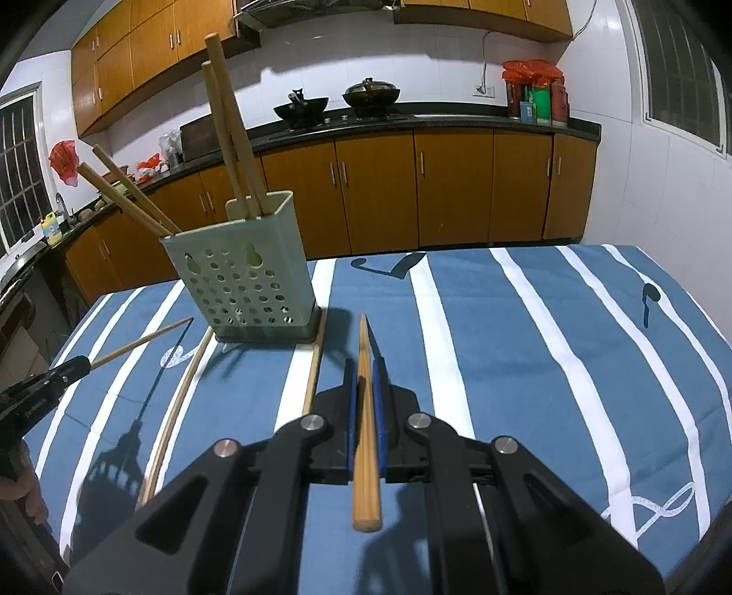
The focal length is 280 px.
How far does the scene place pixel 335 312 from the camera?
1.061 feet

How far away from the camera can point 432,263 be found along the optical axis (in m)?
0.38

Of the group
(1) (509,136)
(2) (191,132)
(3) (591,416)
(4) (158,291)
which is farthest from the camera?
(2) (191,132)

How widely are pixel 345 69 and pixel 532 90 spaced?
4.032ft

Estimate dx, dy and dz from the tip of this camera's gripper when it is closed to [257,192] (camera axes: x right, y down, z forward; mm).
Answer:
(-77, -112, 51)

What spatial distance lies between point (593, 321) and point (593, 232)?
5.454ft

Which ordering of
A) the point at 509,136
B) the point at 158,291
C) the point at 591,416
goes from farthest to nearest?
the point at 509,136, the point at 158,291, the point at 591,416

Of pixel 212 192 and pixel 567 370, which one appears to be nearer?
pixel 567 370

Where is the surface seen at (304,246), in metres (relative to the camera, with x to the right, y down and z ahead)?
(-0.340, -0.296, 1.550)

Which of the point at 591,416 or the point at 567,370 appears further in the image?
the point at 567,370

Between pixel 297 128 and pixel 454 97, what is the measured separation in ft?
3.44

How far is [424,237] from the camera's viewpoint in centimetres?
151.6

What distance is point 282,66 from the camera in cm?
131.7

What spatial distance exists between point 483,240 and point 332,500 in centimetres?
160.9

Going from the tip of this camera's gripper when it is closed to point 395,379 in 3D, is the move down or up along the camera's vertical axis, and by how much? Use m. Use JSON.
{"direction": "down", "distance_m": 0.035}

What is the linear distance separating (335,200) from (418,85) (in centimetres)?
101.1

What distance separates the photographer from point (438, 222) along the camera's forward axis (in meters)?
1.46

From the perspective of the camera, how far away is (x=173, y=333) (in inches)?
12.72

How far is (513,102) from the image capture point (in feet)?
4.34

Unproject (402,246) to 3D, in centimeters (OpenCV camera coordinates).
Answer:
(21.5, -29.0, 155.8)

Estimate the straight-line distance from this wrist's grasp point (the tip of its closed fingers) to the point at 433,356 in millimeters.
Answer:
146

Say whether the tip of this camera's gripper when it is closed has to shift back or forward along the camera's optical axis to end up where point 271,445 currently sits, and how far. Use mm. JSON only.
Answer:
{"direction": "back", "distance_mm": 65}

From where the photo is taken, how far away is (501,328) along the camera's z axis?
27.4 cm

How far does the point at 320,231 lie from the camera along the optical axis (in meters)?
1.49

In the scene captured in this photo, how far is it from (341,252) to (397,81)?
1201mm

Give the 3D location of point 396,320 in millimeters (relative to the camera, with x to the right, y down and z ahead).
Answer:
(35, 24, 303)

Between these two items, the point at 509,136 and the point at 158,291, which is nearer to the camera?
the point at 158,291
